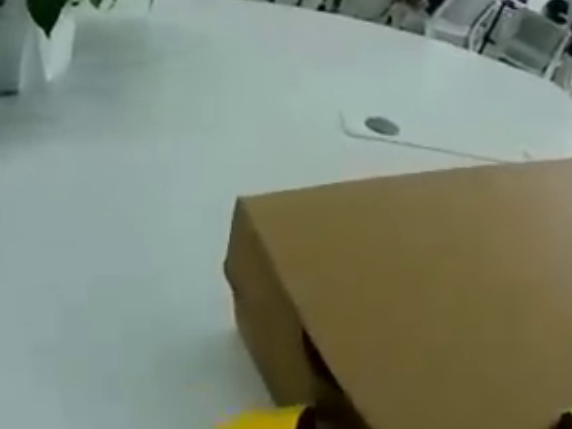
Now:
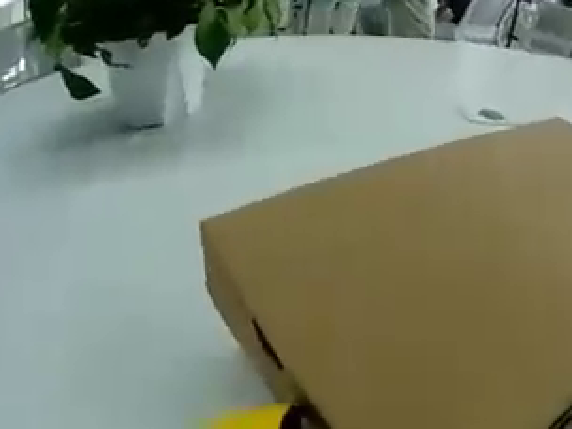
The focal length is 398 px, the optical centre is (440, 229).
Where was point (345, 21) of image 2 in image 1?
out of view
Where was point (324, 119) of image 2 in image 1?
[169, 106]
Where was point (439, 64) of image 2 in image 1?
[361, 53]
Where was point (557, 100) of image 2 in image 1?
[489, 118]
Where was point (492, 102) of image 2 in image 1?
[396, 108]
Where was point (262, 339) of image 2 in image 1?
moved
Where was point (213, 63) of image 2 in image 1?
[49, 29]
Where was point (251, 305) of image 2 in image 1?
moved
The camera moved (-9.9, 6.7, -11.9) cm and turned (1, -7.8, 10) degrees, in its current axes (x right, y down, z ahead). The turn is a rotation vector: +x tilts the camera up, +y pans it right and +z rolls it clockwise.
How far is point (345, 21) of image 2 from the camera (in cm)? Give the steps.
In image 1: out of view, so can't triangulate
Depth ~ 241.4 cm
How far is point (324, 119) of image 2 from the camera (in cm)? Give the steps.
In image 1: (169, 106)
Lens distortion: too large to triangulate
Depth ~ 48.0 cm
